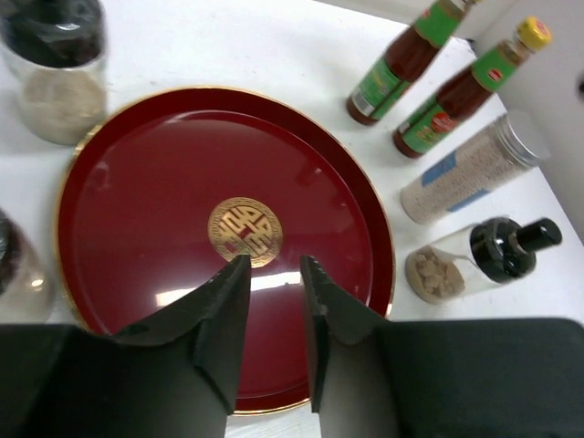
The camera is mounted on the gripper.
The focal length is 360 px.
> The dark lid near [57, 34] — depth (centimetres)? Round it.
21
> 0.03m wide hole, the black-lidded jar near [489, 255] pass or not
No.
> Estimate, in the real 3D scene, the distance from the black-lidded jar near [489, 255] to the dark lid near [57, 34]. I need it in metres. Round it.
0.36
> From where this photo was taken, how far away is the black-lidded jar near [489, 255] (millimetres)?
309
